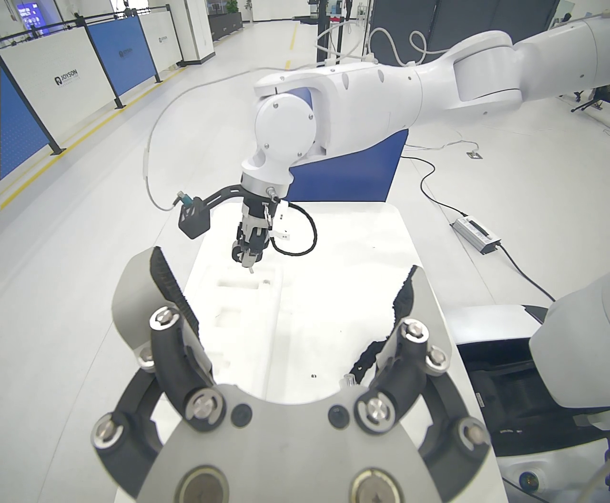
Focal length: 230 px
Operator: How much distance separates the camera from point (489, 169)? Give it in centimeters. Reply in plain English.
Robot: Relative to the camera, point (489, 169) sits at a depth of 199.9 centimeters.
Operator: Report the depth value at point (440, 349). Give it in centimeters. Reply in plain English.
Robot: Point (440, 349) has a depth from the camera of 8.1 centimeters.
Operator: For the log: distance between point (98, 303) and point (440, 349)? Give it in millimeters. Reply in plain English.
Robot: From point (98, 303) to point (440, 349) it is 1638 millimeters.
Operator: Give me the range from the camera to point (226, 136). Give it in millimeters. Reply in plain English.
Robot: Measured from the camera, point (226, 136) is 2486 millimeters away.
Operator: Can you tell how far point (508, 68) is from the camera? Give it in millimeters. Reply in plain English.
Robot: Relative to the camera, point (508, 68) sits at a depth of 252 millimeters.
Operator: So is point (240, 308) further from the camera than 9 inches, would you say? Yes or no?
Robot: yes
